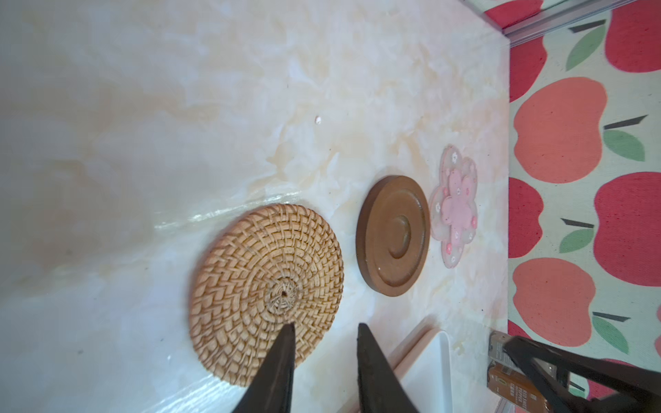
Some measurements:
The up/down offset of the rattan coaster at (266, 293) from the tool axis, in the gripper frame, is 25 mm down.
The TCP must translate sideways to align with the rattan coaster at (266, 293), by 38 mm left.
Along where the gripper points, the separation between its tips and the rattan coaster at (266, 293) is 44 mm.
